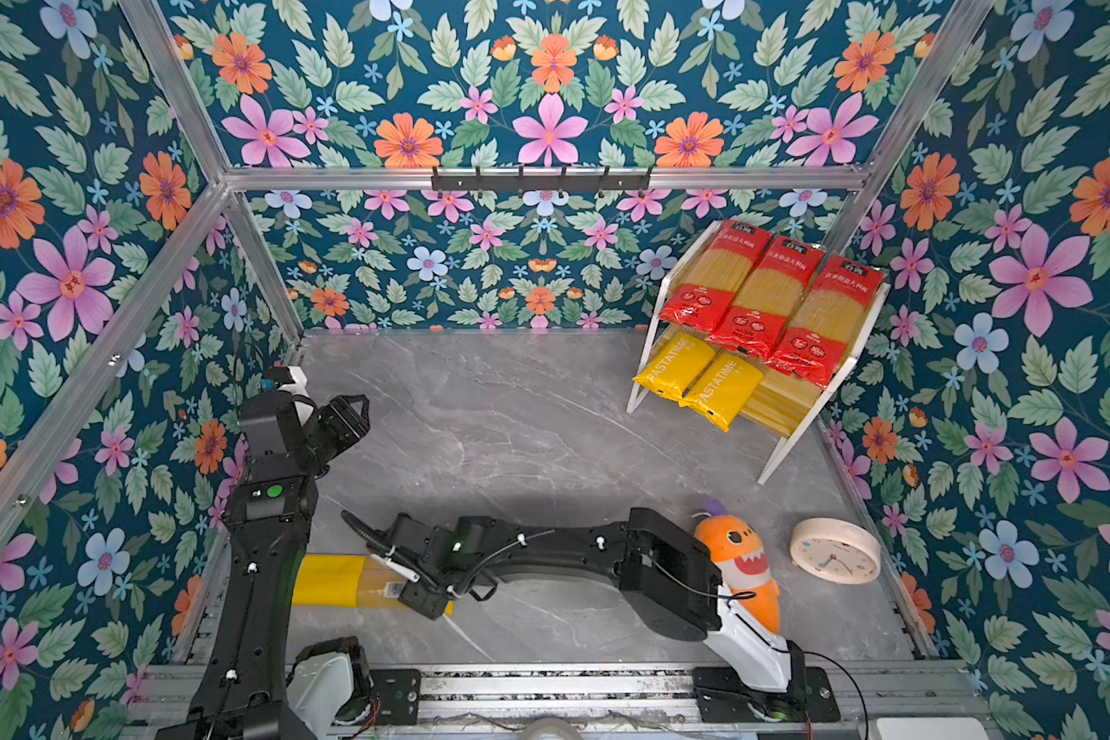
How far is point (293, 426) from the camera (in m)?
0.606
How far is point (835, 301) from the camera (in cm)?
76.9
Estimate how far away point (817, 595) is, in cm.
85.9
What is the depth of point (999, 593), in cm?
72.9
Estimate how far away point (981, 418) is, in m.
0.754
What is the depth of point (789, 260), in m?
0.832
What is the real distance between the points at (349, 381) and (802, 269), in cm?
91.8
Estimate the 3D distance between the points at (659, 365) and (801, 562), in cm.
41.0
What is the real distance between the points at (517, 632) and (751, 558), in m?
0.388
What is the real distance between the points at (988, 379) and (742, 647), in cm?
54.8
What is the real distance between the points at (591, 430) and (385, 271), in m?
0.566
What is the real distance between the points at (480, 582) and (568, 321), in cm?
76.2
